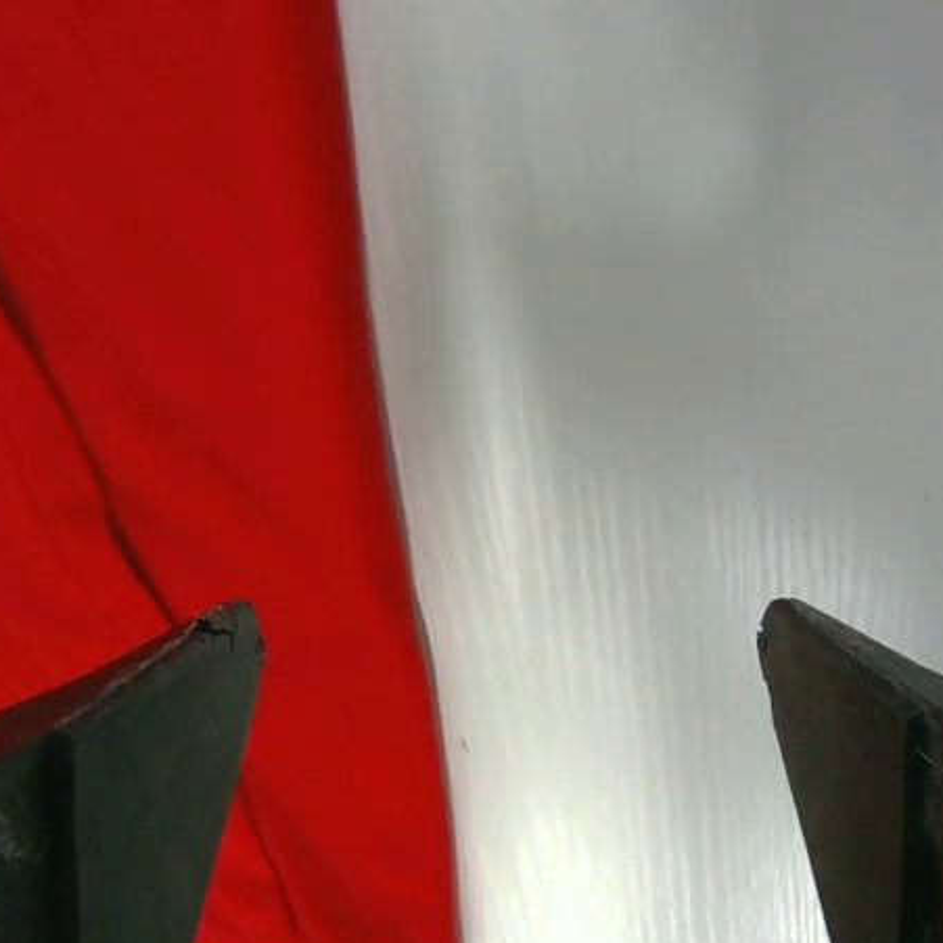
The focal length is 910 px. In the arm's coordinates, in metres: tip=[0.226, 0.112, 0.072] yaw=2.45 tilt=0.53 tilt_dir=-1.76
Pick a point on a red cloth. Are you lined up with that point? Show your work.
Red cloth: at (5, 203)
Spot straight below the gripper: (596, 469)
Gap right in the picture ~ -0.152 m
Gap up in the picture ~ 0.058 m
Picture right, in the arm's axes = (cos(yaw), sin(yaw)) = (cos(2.45), sin(2.45)) = (-0.770, 0.638)
Picture up, in the arm's axes = (-sin(yaw), cos(yaw)) = (-0.638, -0.770)
Move = gap right * picture right + gap up * picture up = -0.152 * (-0.770, 0.638) + 0.058 * (-0.638, -0.770) = (0.080, -0.142) m
Goal = tip + move = (0.226, 0.112) + (0.080, -0.142) = (0.306, -0.030) m
Distance to move = sqrt(0.080**2 + (-0.142)**2) = 0.163 m
Lined up (within 0.02 m)? 0.163 >= 0.02, so no
